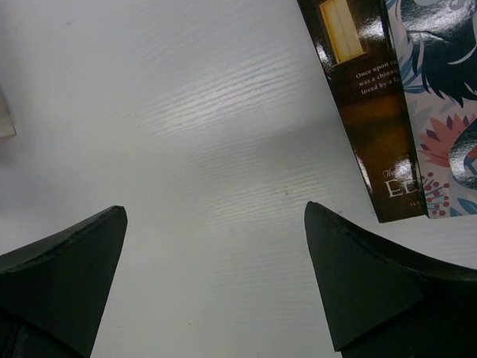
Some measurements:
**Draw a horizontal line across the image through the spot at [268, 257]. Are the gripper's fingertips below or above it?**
above

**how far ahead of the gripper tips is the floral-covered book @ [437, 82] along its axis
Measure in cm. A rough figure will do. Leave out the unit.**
5

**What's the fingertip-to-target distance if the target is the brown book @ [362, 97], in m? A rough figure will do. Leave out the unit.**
0.11

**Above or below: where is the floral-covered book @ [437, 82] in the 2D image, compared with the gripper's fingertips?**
above

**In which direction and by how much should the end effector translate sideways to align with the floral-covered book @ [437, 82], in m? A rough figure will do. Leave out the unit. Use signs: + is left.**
-0.11

